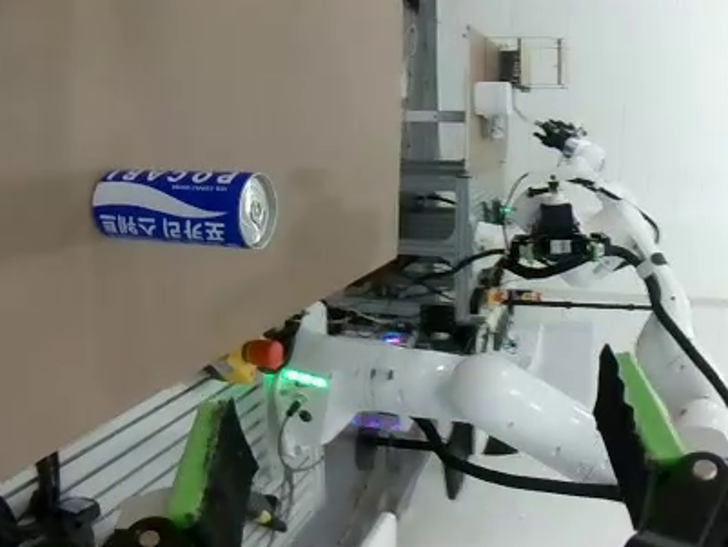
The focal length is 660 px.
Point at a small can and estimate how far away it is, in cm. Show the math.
Pixel: (216, 209)
Edges: (184, 243), (185, 172)
Apparent size = √((185 - 184)² + (243 - 172)²) = 71 px
Actual size ≈ 4.9 cm
Depth = focal length × actual size / apparent size = 660 × 4.9 / 71 = 45.5 cm
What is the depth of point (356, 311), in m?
3.037
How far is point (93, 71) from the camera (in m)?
0.444
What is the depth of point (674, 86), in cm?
419.9
